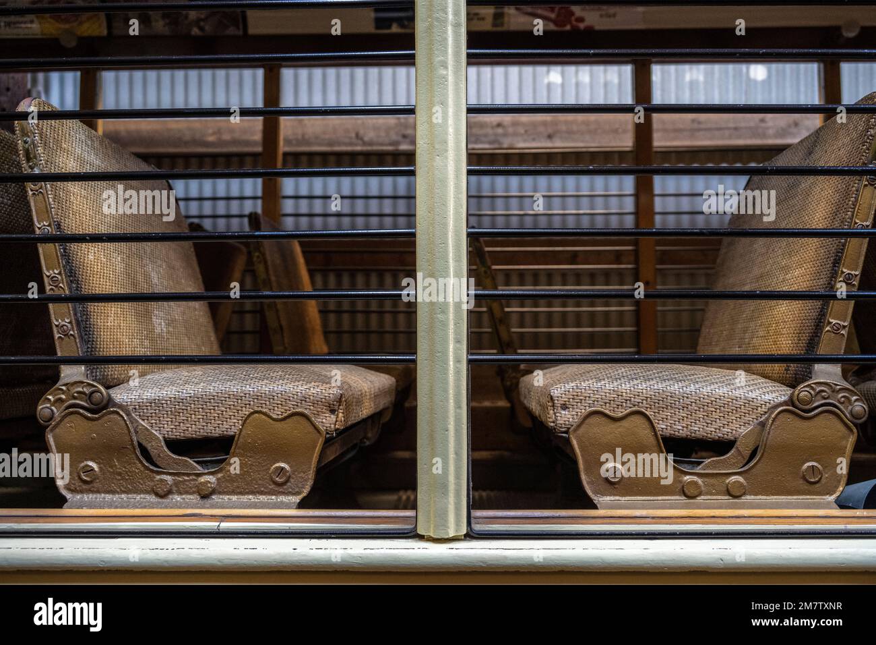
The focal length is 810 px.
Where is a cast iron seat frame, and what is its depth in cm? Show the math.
Position in the image: (139, 447)
Edges: (17, 125), (294, 507)
Apparent size = √((294 − 17)² + (507 − 125)²) = 472 px
True size ≈ 72.9 cm
Depth = focal length × true size / apparent size = 810 × 72.9 / 472 = 125.1 cm
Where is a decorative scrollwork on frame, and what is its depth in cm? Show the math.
Position in the image: (831, 397)
Edges: (794, 390), (866, 406)
Apparent size = √((866 − 794)² + (406 − 390)²) = 74 px
True size ≈ 11.4 cm
Depth = focal length × true size / apparent size = 810 × 11.4 / 74 = 124.8 cm
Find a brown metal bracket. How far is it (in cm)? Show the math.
Position in the image: (761, 483)
Edges: (579, 464), (847, 461)
Apparent size = √((847 − 579)² + (464 − 461)²) = 268 px
True size ≈ 40.7 cm
Depth = focal length × true size / apparent size = 810 × 40.7 / 268 = 123.0 cm
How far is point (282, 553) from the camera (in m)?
1.103
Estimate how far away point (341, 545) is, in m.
1.108
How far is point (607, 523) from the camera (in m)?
1.137
